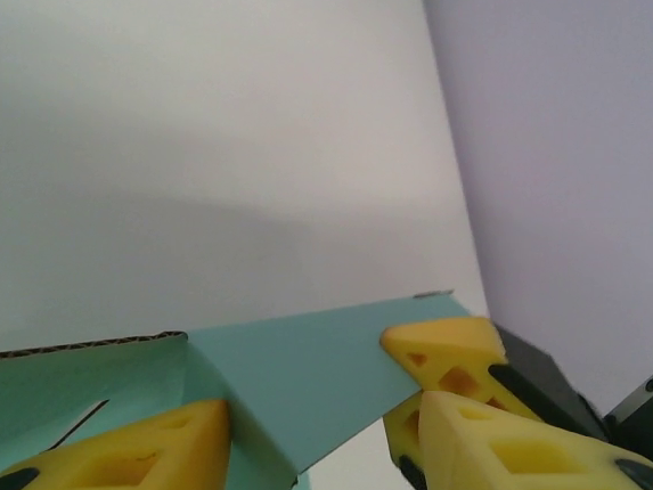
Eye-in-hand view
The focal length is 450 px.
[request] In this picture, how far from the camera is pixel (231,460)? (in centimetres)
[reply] 9.2
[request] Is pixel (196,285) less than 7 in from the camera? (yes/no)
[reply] No.
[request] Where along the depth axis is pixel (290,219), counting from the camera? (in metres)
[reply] 0.330
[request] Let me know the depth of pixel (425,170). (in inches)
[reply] 24.1
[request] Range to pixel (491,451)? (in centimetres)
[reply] 6.8
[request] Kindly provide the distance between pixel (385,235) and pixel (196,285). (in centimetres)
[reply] 26.3
